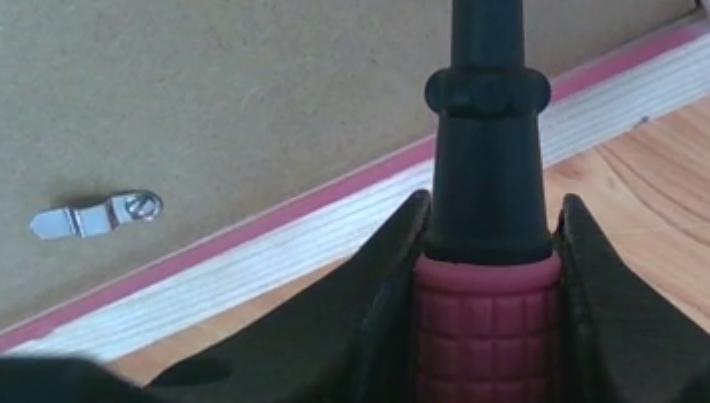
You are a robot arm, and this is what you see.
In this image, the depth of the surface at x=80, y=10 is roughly 6.3 in.
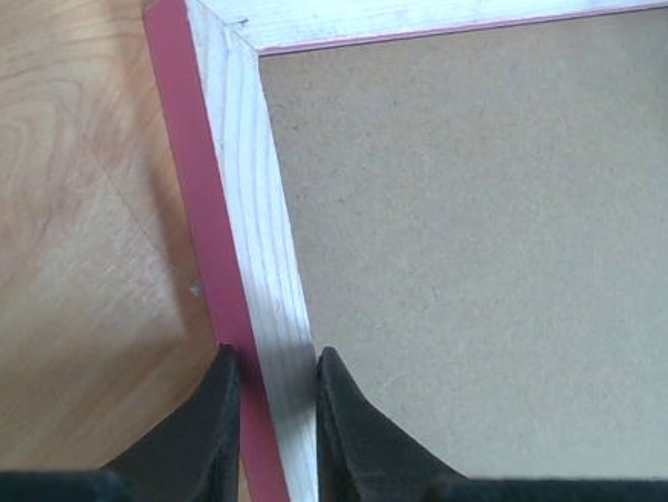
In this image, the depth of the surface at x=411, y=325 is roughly 7.1 in.
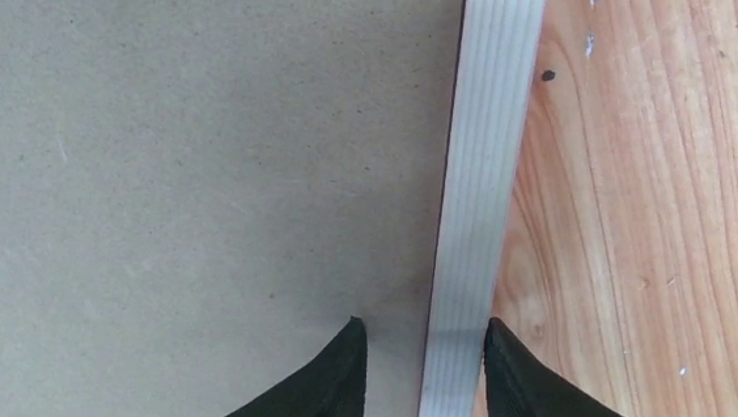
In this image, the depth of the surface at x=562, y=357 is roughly 5.9 in.
